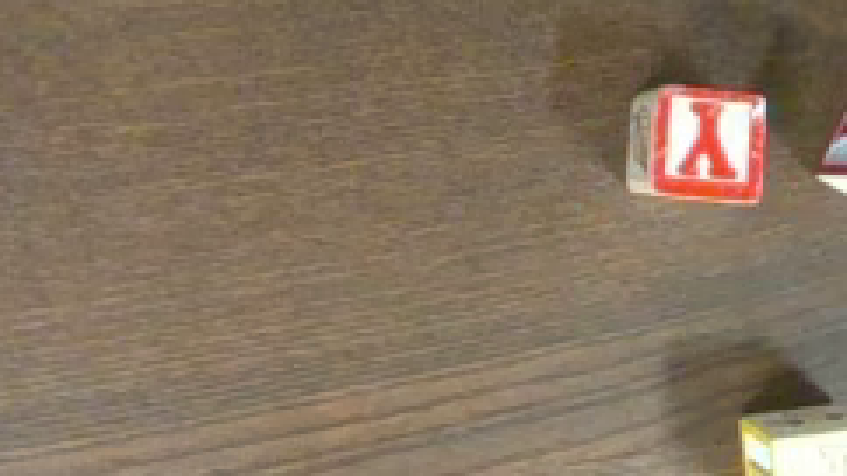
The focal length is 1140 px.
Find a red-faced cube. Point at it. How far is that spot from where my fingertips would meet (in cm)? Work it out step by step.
Where the fingertips would meet: at (453, 474), depth ≈ 9.5 cm
Red-faced cube: at (698, 124), depth ≈ 31.2 cm
Ahead = object depth - fingertip depth = 31.2 - 9.5 = 21.7 cm
Right of the fingertips ≈ 6.5 cm
Down from the fingertips ≈ -2.0 cm
Distance = √(ahead² + right² + down²) = √(21.7² + 6.5² + (-2.0)²) = 22.7 cm
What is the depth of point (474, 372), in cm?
33.2
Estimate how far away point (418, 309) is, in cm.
33.2
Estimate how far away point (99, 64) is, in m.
0.33
